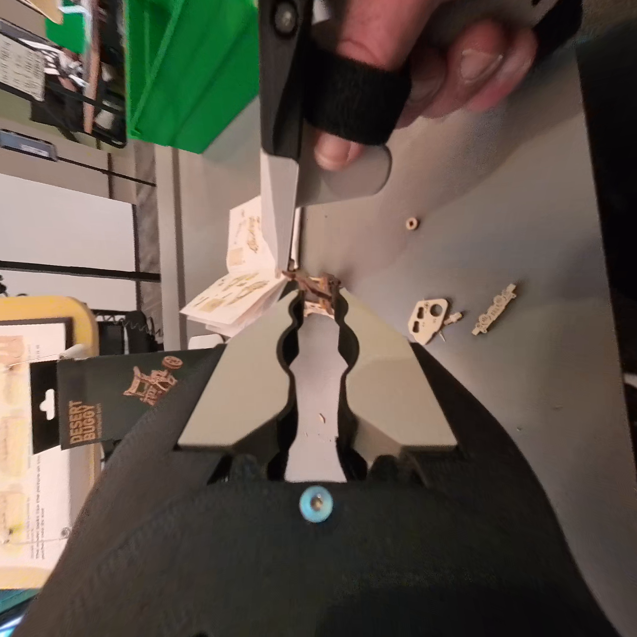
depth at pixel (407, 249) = 0.185m
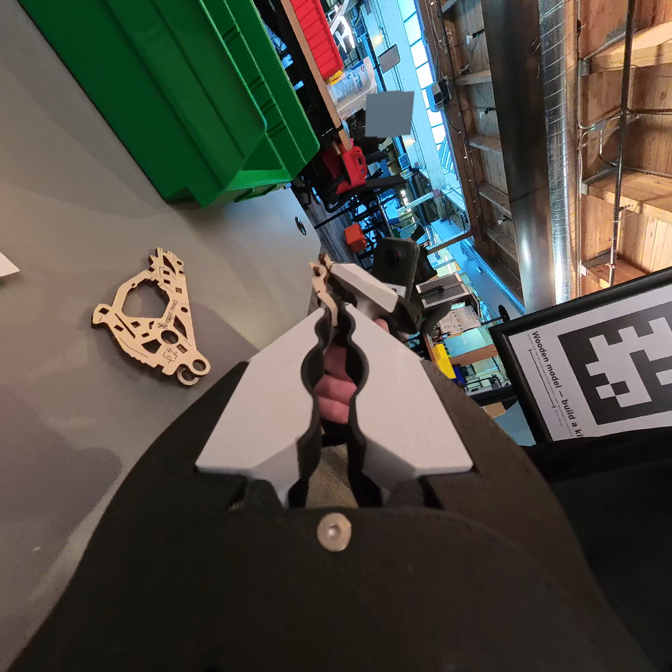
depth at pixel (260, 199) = 0.385m
